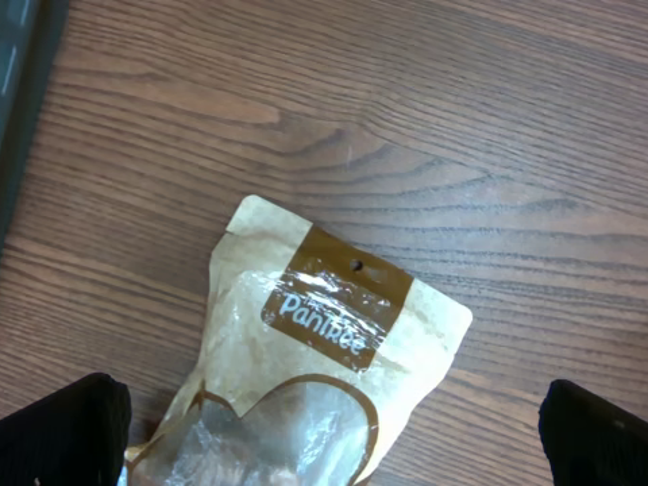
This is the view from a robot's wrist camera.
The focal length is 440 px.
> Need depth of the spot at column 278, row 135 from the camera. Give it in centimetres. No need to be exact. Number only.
27
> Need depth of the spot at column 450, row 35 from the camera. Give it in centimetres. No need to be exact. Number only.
26
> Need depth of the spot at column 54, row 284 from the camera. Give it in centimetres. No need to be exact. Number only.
27
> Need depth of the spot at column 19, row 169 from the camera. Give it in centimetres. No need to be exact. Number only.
27
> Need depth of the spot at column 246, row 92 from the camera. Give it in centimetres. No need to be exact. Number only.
27
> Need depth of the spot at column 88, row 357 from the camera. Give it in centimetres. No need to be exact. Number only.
27
